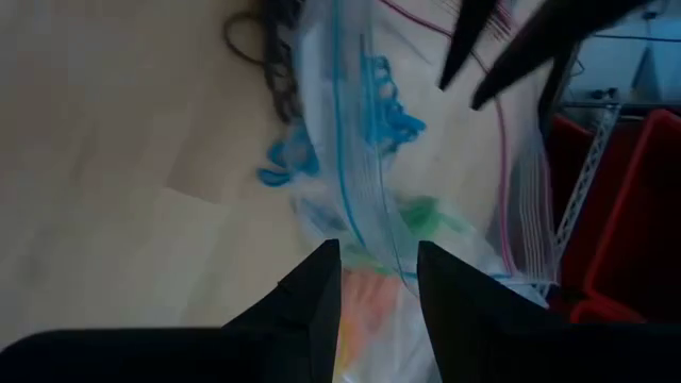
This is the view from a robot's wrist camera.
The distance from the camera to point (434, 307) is 0.085 m.
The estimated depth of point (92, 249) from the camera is 0.183 m.
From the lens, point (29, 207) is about 0.163 m away.
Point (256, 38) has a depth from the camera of 0.212 m.
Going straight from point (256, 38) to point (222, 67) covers 0.029 m.
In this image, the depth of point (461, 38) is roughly 0.112 m.
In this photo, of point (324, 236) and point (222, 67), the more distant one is point (324, 236).
